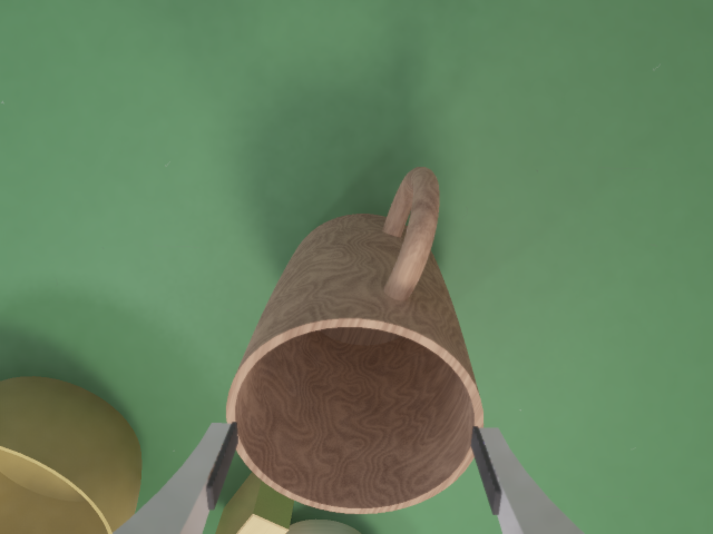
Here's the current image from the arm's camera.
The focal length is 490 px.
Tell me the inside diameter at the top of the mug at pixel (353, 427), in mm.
~90 mm
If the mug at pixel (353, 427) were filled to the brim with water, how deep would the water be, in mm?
~111 mm
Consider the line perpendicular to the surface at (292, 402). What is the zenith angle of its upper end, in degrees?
~89°
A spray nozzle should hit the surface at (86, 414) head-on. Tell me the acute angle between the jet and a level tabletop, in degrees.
~15°
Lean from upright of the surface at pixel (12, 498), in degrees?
~21°
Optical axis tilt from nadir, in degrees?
~26°
